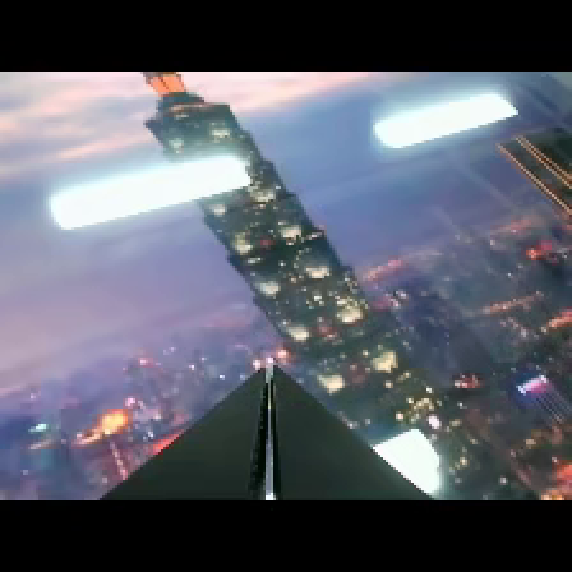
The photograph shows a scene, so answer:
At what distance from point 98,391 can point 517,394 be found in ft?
1.15

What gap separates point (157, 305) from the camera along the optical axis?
53.3 cm

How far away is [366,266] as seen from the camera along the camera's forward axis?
58.9cm

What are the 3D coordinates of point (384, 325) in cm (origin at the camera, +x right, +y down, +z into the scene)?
(10.6, 2.7, 55.1)

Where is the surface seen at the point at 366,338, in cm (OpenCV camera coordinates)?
(8.8, 3.7, 54.0)

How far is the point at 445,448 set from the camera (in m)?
0.49

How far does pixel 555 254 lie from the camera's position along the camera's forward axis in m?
0.63

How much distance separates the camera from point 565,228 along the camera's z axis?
2.161 feet

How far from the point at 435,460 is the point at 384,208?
274mm

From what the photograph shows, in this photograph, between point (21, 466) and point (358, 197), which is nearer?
point (21, 466)

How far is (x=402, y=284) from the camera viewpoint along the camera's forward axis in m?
0.58

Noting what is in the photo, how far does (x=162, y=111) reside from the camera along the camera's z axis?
69.4 cm

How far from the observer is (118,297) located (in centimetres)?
53.3

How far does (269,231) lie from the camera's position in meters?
0.60

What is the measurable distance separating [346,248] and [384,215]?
6.7 centimetres

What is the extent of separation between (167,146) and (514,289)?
1.265ft

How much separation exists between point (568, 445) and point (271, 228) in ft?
1.06

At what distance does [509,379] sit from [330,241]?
0.21m

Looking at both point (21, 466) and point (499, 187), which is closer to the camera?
point (21, 466)

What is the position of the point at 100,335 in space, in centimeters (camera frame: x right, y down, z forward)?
(-13.7, 3.3, 50.8)
